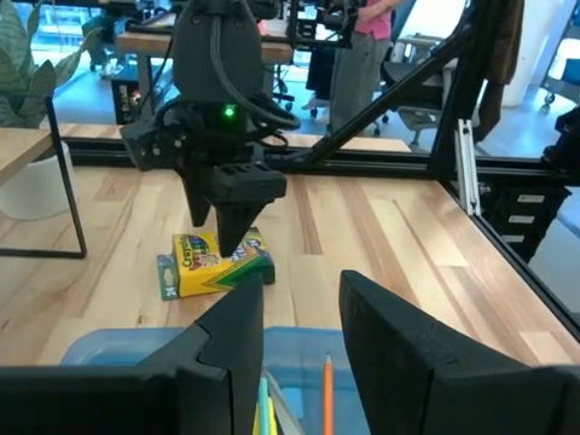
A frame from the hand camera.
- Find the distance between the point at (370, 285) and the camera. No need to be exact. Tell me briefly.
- Approximately 0.10 m.
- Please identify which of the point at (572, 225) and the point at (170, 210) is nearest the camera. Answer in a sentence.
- The point at (170, 210) is in front.
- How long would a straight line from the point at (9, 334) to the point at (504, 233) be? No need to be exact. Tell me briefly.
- approx 0.76 m
